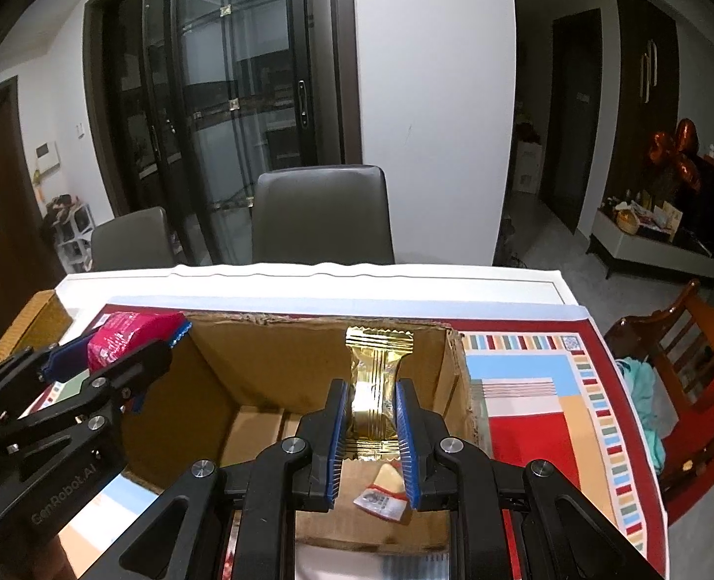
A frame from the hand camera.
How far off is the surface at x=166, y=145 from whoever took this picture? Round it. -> It's 51 in away.
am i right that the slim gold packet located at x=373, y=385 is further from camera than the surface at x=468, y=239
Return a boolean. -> False
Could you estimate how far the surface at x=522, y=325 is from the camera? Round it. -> 16 in from the camera.
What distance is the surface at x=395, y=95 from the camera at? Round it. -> That's 37 in.
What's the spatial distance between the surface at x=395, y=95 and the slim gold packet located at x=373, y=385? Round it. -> Just about 45 in.
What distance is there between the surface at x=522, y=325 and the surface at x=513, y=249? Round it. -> Roughly 71 in in a straight line.
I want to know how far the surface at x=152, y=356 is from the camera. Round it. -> Close to 5 in.
